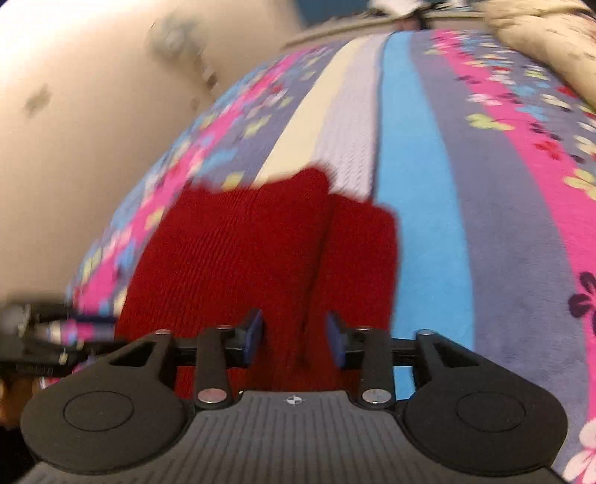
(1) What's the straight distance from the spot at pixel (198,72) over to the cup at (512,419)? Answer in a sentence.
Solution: I can't tell, because I don't see any cup.
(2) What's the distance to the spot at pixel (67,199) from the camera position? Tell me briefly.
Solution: Roughly 1071 millimeters from the viewpoint.
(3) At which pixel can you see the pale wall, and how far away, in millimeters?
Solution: (75,130), 1058 millimeters
